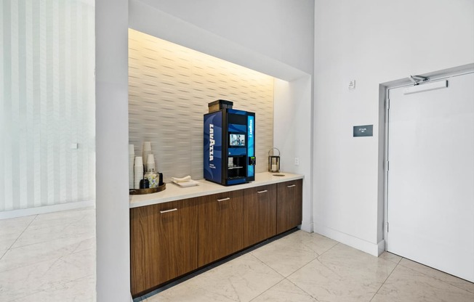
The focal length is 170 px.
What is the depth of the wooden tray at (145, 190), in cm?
174.0
